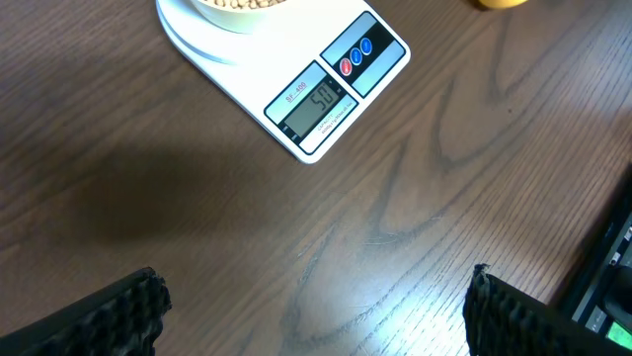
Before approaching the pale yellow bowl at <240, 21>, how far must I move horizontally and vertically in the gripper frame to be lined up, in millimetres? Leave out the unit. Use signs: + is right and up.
[-58, 73]

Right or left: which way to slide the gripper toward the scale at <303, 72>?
left

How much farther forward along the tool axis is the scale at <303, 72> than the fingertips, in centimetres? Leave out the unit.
22.0

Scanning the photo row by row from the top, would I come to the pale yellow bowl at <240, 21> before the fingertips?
yes

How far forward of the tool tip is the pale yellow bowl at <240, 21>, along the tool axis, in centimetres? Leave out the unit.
19.3

